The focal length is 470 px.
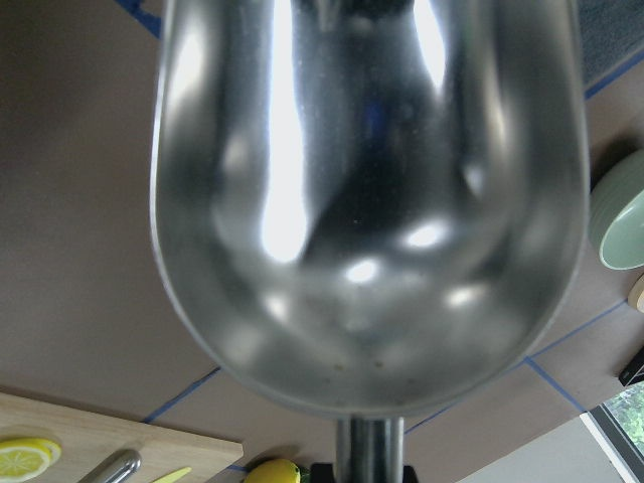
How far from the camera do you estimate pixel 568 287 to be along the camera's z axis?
0.463 ft

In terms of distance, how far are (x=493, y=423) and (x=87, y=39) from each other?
853 mm

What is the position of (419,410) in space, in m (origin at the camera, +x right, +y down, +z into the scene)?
(0.026, 0.046, 0.127)

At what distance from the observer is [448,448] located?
0.86 metres

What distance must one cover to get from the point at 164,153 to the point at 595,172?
16.50 inches

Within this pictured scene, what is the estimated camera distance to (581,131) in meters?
0.14

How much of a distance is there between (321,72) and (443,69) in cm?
3.3

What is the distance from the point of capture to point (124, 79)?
0.26 m

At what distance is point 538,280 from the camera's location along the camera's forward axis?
0.448ft

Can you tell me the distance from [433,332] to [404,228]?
30mm

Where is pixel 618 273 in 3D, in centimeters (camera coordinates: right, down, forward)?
(36.9, 4.2, 58.1)

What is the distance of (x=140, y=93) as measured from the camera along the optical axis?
10.42 inches

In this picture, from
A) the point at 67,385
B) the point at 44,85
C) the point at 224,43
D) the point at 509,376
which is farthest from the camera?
the point at 509,376

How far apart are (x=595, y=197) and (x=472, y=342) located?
0.37 metres

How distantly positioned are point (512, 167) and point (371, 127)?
1.74 inches

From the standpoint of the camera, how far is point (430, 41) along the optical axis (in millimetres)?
126

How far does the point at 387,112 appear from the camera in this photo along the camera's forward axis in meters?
0.12

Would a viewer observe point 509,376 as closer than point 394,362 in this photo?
No

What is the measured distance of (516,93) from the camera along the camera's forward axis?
0.432 ft

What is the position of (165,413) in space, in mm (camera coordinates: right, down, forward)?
(-170, 187, 503)

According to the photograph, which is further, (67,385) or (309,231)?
(67,385)

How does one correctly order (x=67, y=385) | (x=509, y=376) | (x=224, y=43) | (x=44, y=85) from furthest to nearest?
(x=509, y=376)
(x=67, y=385)
(x=44, y=85)
(x=224, y=43)

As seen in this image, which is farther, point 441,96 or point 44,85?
point 44,85
